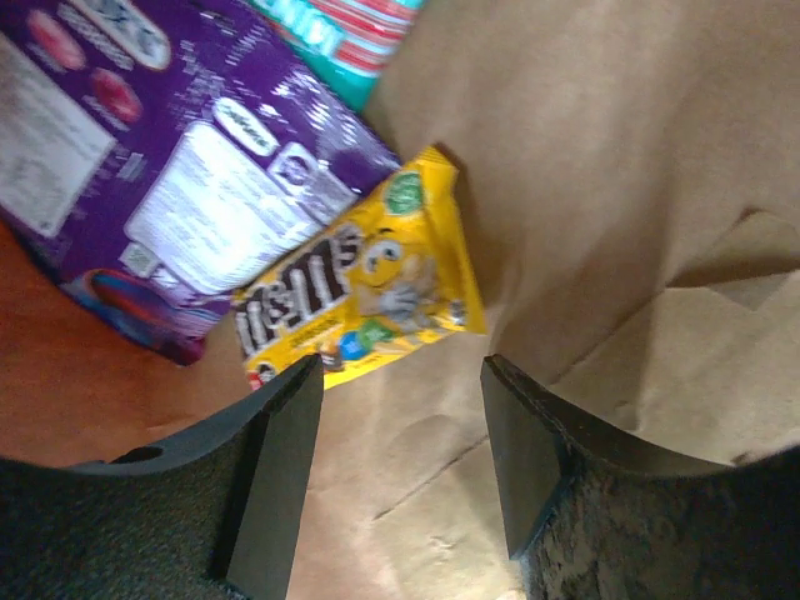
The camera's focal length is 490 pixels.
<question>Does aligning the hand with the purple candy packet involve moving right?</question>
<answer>No</answer>
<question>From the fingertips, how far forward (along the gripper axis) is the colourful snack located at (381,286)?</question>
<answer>Approximately 1.0 in</answer>
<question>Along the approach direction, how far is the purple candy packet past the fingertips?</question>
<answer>Approximately 2.9 in</answer>
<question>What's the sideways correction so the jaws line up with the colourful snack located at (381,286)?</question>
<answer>Left by 0.3 in</answer>
